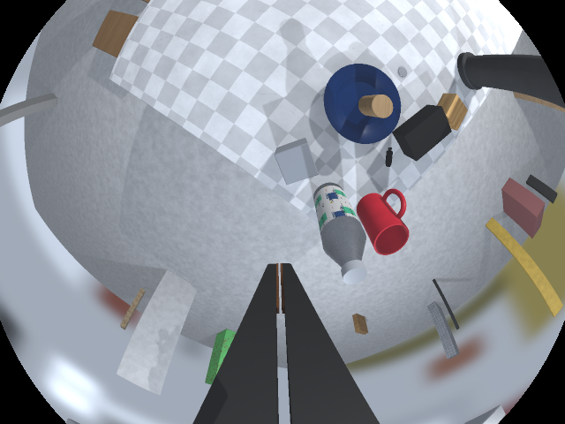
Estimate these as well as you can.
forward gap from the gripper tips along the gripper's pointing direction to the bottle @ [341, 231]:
11.8 centimetres
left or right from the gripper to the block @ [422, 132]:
right
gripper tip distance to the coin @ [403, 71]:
38.2 centimetres
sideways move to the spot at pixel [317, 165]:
7.4 centimetres to the right
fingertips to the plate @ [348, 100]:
12.1 centimetres to the right / 15.0 centimetres up / 22.8 centimetres forward
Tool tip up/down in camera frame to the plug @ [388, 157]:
up
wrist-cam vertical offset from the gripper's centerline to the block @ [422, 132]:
11.1 centimetres up
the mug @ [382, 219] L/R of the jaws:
right
